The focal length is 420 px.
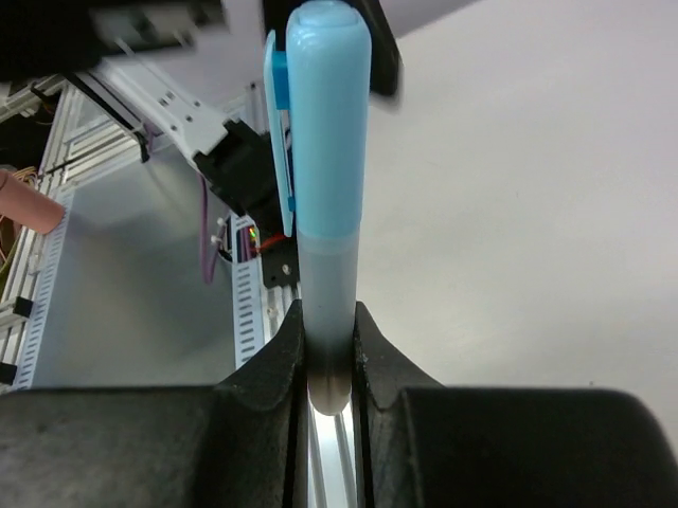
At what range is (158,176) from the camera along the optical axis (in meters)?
0.703

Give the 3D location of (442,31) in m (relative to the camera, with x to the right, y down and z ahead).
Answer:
(0.154, -0.329, 0.603)

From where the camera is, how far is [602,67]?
18.59 inches

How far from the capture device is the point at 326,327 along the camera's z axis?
0.106 meters

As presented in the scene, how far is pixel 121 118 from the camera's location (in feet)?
2.364

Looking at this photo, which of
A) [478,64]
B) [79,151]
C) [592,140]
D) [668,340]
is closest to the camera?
[668,340]

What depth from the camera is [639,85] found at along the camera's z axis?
0.445 metres

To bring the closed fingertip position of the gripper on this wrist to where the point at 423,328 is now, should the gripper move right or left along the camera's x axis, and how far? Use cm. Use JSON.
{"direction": "right", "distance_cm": 8.8}

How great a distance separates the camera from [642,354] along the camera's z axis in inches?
13.17

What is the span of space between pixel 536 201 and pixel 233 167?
0.315 metres

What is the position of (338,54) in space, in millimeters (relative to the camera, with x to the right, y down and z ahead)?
(0, -30, 62)

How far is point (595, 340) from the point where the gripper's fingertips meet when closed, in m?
0.306

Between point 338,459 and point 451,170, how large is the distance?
335mm

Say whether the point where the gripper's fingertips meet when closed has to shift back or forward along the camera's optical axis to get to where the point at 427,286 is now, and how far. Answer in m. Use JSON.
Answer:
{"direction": "forward", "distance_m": 0.283}

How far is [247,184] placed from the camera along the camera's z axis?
0.431 metres

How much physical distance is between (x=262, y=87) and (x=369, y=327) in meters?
0.676

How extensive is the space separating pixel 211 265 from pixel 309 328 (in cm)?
46.9

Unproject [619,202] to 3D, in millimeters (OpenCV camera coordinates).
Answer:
(273, -51, 397)

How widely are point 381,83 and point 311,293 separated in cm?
6.2

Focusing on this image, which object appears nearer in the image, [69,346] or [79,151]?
[69,346]

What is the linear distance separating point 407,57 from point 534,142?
24.8 cm

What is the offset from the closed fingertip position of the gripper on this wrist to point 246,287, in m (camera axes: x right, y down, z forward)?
(-0.112, 0.020, 0.370)

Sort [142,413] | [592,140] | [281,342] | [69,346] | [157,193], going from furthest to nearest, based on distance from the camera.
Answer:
[157,193]
[69,346]
[592,140]
[281,342]
[142,413]

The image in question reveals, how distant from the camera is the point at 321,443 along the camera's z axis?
0.398 meters

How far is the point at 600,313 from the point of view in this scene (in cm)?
35.9

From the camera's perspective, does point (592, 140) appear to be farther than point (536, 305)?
Yes

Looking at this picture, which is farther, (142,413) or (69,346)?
(69,346)
